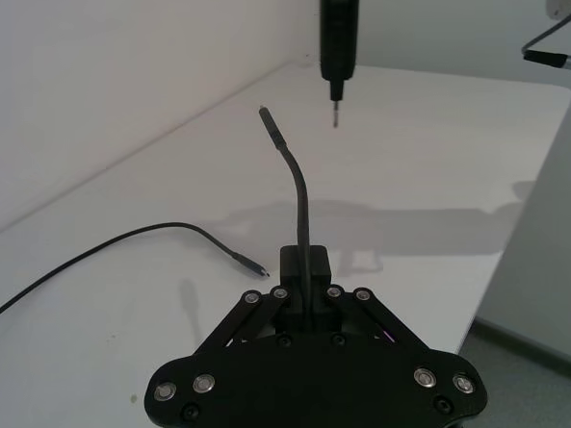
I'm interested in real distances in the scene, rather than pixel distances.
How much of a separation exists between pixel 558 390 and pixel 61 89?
111.6cm

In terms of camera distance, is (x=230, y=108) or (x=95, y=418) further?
(x=230, y=108)

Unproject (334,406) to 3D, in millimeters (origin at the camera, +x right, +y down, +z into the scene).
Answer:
(12, 47, 92)

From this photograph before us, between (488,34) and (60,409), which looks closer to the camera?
(60,409)

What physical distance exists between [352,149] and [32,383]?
0.420m

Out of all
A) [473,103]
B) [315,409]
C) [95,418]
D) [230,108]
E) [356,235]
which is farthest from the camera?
[230,108]

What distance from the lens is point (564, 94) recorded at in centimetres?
56.5

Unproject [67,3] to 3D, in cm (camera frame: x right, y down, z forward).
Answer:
(-24.9, -24.1, 43.4)

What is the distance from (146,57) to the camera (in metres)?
0.541

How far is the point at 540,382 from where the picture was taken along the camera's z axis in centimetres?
86.1

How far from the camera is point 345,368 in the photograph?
0.335 feet

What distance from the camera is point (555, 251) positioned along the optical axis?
29.26 inches

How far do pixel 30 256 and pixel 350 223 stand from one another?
13.13 inches

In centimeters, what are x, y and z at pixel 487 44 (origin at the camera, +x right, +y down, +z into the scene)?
(34.3, -28.8, 63.5)

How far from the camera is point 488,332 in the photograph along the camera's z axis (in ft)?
3.148

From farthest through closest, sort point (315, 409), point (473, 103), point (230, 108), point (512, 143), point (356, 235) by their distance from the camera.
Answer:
point (230, 108), point (473, 103), point (512, 143), point (356, 235), point (315, 409)

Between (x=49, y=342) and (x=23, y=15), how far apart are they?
34.0 cm

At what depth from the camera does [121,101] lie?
53.0cm

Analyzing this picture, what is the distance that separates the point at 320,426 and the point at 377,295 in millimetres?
235

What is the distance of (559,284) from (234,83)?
775 mm

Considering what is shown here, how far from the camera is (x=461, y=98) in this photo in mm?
593

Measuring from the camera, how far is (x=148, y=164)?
53.7 centimetres
